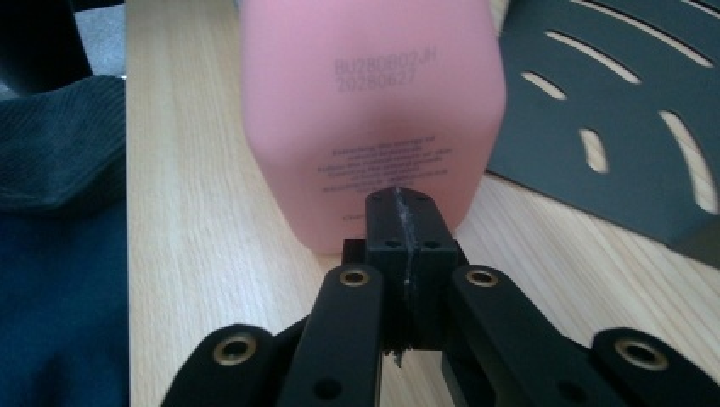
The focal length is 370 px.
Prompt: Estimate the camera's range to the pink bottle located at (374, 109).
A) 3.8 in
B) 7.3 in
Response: A

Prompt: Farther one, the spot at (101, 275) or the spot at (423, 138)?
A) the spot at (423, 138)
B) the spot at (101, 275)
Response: B

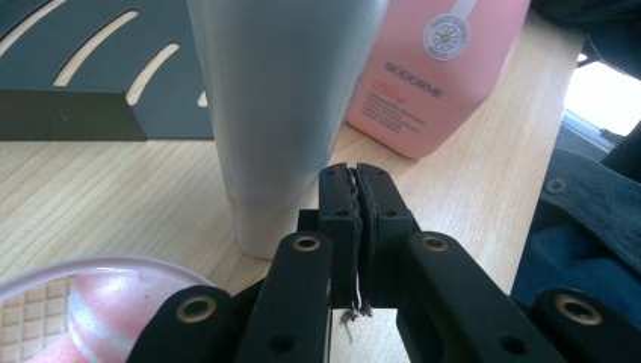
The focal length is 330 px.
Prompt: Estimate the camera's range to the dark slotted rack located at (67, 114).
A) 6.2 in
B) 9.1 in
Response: A

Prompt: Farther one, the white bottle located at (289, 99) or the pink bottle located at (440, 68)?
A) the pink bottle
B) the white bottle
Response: A

